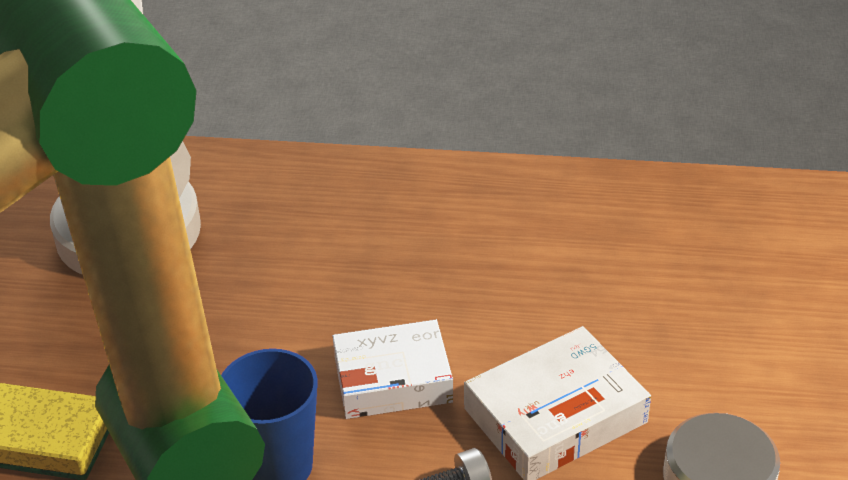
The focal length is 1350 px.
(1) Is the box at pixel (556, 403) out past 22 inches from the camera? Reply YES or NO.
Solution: YES
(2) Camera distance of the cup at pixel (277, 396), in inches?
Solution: 41.6 inches from the camera.
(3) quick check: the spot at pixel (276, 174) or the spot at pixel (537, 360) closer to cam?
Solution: The spot at pixel (537, 360) is closer.
